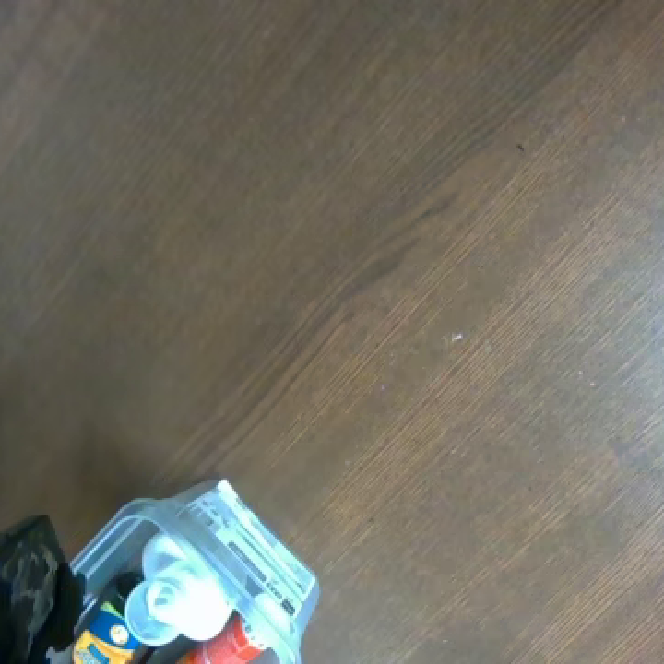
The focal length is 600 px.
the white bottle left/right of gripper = Left.
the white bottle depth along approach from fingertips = 17.8 cm.
